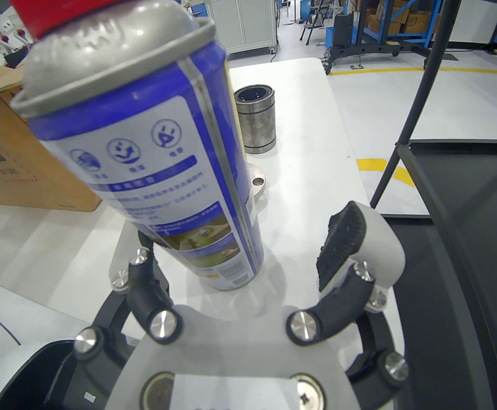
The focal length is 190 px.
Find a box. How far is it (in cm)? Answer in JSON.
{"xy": [40, 183], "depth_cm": 21.2}
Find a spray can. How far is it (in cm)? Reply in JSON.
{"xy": [126, 93], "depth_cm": 4.1}
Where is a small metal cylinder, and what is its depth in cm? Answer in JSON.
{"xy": [254, 101], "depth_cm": 20.1}
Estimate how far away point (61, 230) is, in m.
0.24
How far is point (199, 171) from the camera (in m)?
0.06
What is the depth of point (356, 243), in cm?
7.2
